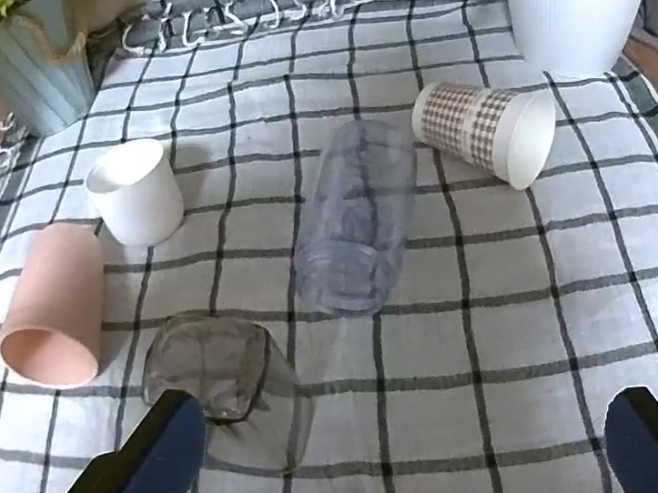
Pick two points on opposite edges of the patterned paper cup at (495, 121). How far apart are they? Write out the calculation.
True span ≈ 10.8 cm
Endpoints: (426, 86), (549, 149)
Span in the image = sqrt((549 - 426)^2 + (149 - 86)^2) = 138 px
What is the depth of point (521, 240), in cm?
39.3
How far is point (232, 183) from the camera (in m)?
0.456
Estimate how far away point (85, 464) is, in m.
0.309
